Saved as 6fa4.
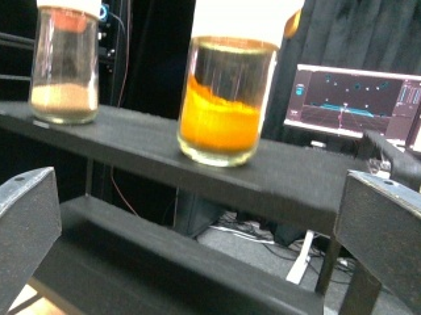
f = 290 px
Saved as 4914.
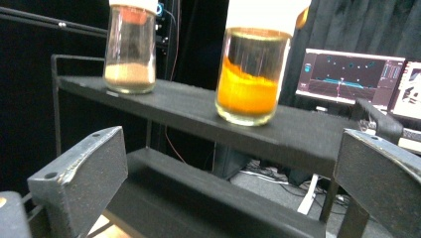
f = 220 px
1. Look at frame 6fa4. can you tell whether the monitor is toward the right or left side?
Right
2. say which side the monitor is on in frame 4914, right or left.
Right
